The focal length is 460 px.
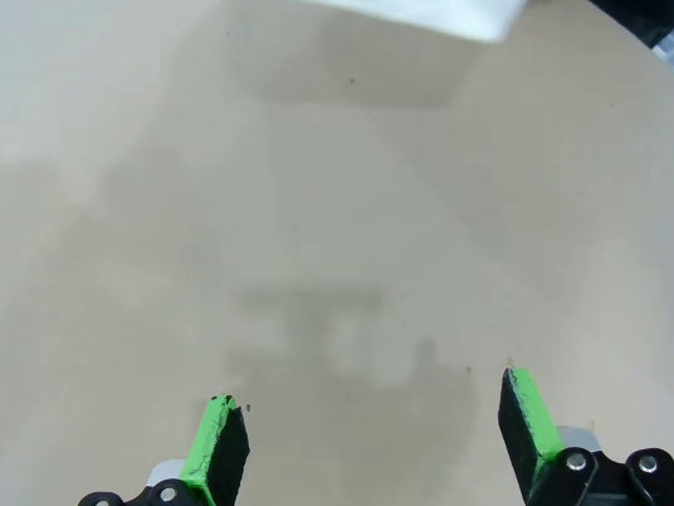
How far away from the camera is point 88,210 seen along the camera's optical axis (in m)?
0.269

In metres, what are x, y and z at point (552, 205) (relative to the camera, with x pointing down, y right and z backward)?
(-0.032, 0.141, -0.277)

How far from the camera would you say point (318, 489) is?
0.237 meters

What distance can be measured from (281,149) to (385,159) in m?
0.065

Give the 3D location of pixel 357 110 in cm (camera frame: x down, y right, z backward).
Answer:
(-9.2, 1.4, -28.7)

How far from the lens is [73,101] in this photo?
0.287 meters

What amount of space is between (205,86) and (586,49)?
0.294m

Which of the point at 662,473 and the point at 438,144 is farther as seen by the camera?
the point at 438,144

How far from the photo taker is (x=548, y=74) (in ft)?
0.984

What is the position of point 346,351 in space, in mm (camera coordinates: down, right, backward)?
(55, 6, -255)

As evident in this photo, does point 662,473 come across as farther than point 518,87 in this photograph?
No

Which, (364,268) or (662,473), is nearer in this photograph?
(662,473)

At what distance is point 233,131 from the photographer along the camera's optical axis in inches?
11.10

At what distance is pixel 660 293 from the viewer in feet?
0.876

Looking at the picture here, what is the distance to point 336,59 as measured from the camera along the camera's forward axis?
0.970ft

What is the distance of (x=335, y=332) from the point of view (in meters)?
0.257

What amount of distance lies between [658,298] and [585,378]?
8.4 centimetres

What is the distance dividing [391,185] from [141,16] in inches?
9.23

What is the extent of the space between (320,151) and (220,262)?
9.1cm

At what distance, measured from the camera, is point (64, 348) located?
0.250m

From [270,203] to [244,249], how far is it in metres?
0.032
